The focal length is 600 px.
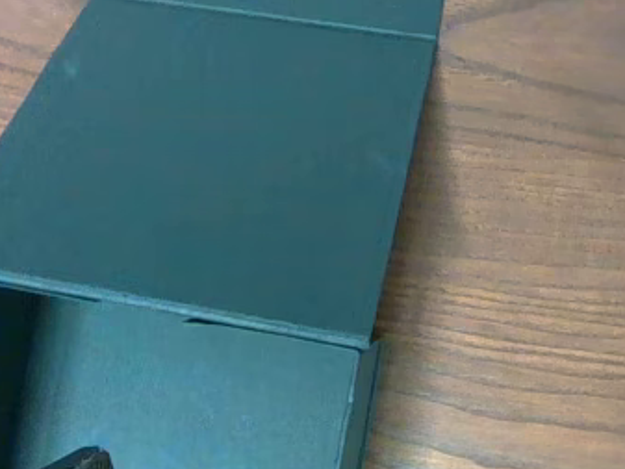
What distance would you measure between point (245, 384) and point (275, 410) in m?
0.022

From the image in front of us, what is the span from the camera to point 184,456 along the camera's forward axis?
33.9 centimetres

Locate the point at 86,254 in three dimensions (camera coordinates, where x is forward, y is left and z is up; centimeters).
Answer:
(28.2, 9.8, -1.0)

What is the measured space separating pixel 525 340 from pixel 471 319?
31 millimetres

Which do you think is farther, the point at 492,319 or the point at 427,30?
the point at 427,30

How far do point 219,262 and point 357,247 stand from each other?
2.37 inches

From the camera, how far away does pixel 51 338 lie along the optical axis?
0.363 m

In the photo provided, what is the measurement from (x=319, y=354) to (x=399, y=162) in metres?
0.114

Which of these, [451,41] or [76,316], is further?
[76,316]

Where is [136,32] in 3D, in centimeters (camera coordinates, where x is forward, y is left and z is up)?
(36.0, 9.6, 11.2)

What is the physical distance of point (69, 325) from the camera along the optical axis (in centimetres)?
36.2

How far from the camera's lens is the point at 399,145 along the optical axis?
29.8 cm

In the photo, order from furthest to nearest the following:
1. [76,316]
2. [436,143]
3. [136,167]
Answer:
[76,316]
[436,143]
[136,167]

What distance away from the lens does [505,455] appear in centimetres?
30.2

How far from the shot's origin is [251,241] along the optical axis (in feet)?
0.906

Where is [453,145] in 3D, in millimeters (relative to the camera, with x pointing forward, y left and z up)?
(327, -78, 49)

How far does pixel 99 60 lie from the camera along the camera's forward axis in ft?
1.151

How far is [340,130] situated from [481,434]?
0.175 meters

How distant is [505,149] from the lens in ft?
1.050

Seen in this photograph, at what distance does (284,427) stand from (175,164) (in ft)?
0.491

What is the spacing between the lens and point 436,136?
1.080ft

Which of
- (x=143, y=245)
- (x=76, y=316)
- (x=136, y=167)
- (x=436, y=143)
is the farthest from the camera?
(x=76, y=316)
